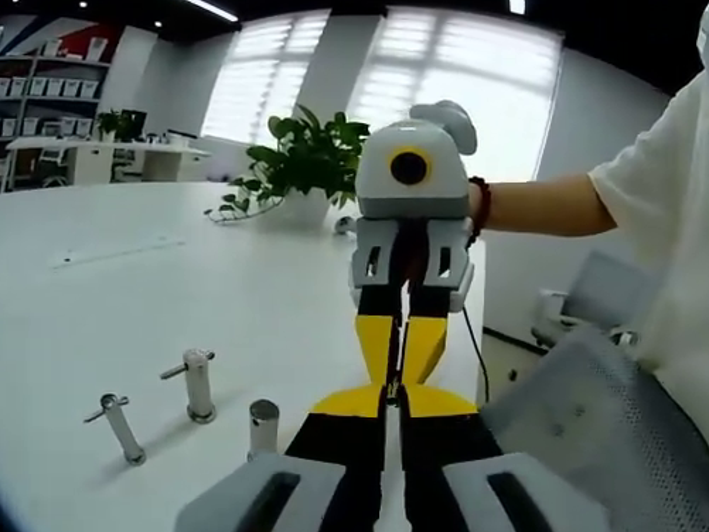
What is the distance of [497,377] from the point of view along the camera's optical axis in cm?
171.8

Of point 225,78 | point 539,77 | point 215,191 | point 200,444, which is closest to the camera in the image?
point 200,444

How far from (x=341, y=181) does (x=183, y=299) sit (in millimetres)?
605

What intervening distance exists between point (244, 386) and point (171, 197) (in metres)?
0.816

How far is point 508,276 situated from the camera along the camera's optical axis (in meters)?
2.169

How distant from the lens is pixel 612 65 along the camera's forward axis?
4.553ft

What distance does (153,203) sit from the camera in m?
0.708

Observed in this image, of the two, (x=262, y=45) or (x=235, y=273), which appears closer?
(x=235, y=273)

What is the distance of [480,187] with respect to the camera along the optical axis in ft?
0.883

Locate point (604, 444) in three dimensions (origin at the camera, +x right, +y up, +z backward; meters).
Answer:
(0.189, -0.147, -0.140)

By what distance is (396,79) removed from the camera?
2402 mm

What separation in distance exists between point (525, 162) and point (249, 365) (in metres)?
2.459

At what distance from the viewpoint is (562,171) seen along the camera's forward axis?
184.5 cm

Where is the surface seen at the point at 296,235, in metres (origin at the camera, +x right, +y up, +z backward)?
(-0.157, 0.081, -0.793)

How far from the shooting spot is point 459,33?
203.9cm

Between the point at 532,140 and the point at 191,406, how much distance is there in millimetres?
2604

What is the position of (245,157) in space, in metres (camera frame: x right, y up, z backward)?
(-1.383, 1.317, -3.382)

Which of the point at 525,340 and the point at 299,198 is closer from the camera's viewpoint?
the point at 299,198

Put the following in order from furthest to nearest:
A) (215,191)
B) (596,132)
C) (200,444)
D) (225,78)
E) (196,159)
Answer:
(225,78)
(196,159)
(596,132)
(215,191)
(200,444)

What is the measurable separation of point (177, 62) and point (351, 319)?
20.185 ft

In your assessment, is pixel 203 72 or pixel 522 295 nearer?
pixel 522 295

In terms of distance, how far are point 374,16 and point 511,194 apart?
128.51 inches

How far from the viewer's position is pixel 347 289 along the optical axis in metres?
0.550
